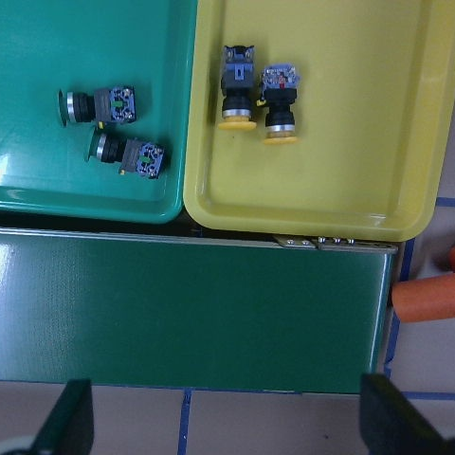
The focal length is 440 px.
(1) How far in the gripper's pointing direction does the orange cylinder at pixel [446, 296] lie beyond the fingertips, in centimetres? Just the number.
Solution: 29.4
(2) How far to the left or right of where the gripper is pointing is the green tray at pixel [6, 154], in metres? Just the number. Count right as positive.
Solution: -0.205
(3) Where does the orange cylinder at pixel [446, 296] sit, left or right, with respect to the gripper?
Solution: right
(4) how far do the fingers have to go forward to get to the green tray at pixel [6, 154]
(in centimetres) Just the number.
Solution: 31.1
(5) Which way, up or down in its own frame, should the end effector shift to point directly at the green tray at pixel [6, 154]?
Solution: up
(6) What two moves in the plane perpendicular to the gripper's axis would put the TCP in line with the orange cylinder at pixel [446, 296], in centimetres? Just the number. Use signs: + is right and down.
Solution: (25.3, 4.6)
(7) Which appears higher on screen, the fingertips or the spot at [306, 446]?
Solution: the fingertips
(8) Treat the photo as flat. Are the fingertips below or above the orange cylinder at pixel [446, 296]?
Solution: below
